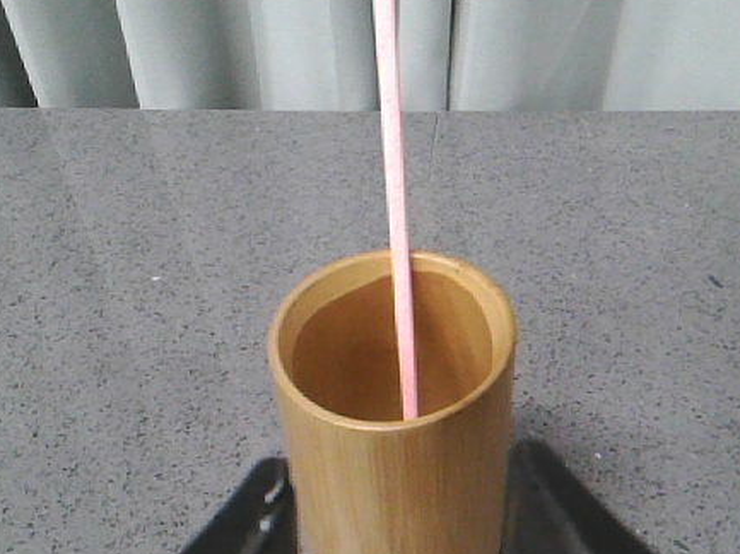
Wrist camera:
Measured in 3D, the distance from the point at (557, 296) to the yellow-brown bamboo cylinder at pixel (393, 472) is 10 inches.
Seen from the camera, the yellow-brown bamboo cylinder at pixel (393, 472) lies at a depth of 10 inches.
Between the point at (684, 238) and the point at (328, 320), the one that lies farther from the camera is the point at (684, 238).
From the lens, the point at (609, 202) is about 21 inches away.
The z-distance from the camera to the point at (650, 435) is 15 inches.
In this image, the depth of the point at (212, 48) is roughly 26 inches.
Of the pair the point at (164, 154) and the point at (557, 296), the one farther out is the point at (164, 154).
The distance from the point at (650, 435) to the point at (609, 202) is 7 inches.
